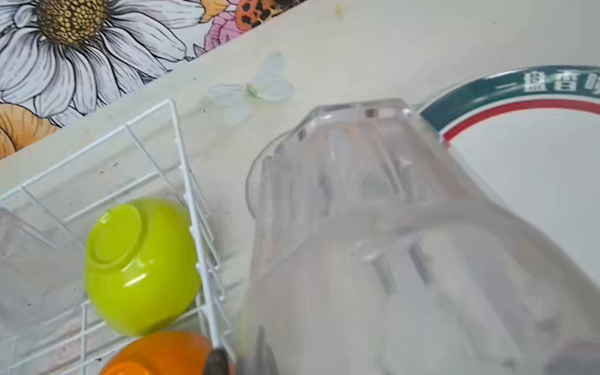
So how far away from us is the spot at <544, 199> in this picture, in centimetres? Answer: 29.8 cm.
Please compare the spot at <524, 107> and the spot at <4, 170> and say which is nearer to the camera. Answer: The spot at <524, 107>.
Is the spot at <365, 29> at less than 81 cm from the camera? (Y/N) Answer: Y.
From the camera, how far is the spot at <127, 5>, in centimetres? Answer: 48.2 cm.
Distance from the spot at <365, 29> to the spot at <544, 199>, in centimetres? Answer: 25.7 cm.
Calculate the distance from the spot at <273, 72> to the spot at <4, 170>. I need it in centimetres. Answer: 43.1 cm.
